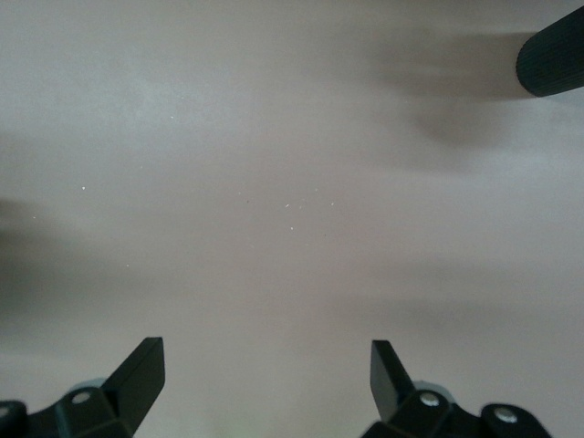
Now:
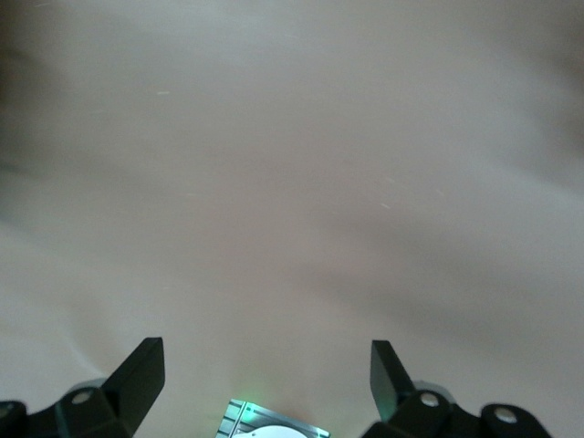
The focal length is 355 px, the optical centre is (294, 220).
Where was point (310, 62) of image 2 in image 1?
[192, 133]
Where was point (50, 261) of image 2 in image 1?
[19, 363]
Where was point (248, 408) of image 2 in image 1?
out of view
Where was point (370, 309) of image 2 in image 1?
[313, 325]
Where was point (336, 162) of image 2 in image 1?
[238, 205]
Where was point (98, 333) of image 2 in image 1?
hidden
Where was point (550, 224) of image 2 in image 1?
[434, 205]
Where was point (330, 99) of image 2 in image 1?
[217, 156]
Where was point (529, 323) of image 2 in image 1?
[457, 297]
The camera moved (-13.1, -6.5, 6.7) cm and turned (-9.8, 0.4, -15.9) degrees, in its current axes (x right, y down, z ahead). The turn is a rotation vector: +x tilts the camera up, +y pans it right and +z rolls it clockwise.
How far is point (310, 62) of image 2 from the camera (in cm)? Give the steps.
Same point in image 1: (192, 133)
Lens distortion: small
Without the rotation = (192, 133) rotated by (9.8, -0.4, 15.9) degrees = (221, 38)
Disparity in x = 221 - 310 = -89 px
Pixels from centre = 221 - 294 = -73 px
Depth = (focal length * move right - pixels from centre * move ahead) / disparity = (355 * (-13.1) - (-73) * 6.7) / (-89) = (-4650.5 - (-489.1)) / (-89) = -4161.4 / (-89) = 46.8 cm
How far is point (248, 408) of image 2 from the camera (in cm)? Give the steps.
Same point in image 1: out of view, so can't triangulate
Depth by eye: about 65.3 cm
